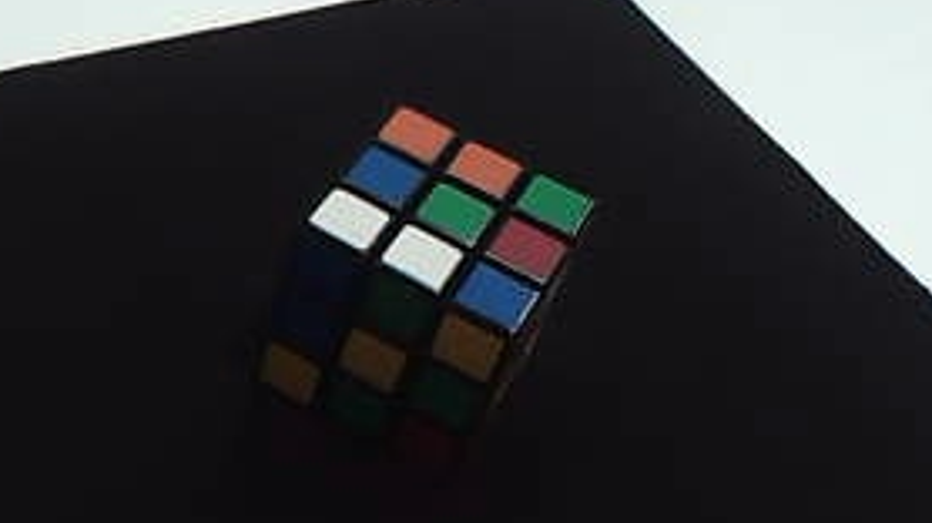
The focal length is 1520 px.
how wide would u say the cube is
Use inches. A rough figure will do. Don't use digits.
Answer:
two inches
